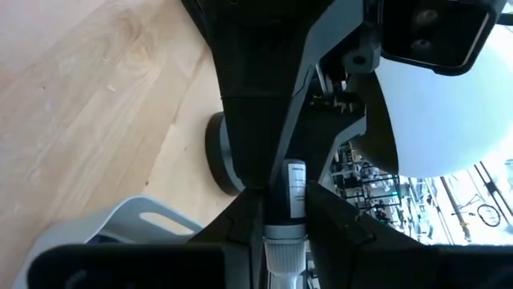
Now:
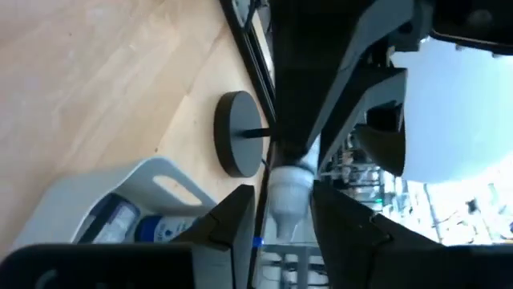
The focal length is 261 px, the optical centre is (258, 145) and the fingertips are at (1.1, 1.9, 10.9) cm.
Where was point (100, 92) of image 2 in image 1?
[82, 137]
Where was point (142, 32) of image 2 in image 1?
[119, 71]
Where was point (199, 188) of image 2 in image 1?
[188, 218]
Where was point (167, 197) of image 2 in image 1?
[157, 230]
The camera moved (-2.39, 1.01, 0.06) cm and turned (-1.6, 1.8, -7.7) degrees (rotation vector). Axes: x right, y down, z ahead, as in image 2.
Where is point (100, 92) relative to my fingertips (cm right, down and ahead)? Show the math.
Same point in image 1: (82, 137)
Lens distortion: small
With the camera's turn undone = (82, 137) rotated by (1.6, -1.8, 7.7) degrees = (73, 105)
Shift in x = 73 - 100 = -27 px
Pixels from centre = 73 - 258 = -185 px
Depth = (focal length * move right - pixels from centre * move ahead) / shift = (261 * (-2.39) - (-185) * 0.06) / (-27) = (-623.79 - (-11.1)) / (-27) = -612.69 / (-27) = 22.7 cm
Right of the camera: about -13.9 cm
Down from the camera: about -4.7 cm
Offset = (right, down, depth) - fingertips = (-13.9, -4.7, 22.7) - (1.1, 1.9, 10.9) = (-15.0, -6.6, 11.8) cm
Is that point where the fingertips would close? no
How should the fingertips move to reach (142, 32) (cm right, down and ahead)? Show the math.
Same point in image 1: (119, 71)
Lens distortion: small
With the camera's turn undone = (119, 71) rotated by (1.6, -1.8, 7.7) degrees = (119, 43)
Shift in x = 119 - 142 = -23 px
Pixels from centre = 119 - 258 = -139 px
Depth = (focal length * move right - pixels from centre * move ahead) / shift = (261 * (-2.39) - (-139) * 0.06) / (-23) = (-623.79 - (-8.34)) / (-23) = -615.45 / (-23) = 26.8 cm
Right of the camera: about -12.0 cm
Down from the camera: about -11.8 cm
Offset = (right, down, depth) - fingertips = (-12.0, -11.8, 26.8) - (1.1, 1.9, 10.9) = (-13.1, -13.7, 15.9) cm
Is that point where the fingertips would close? no
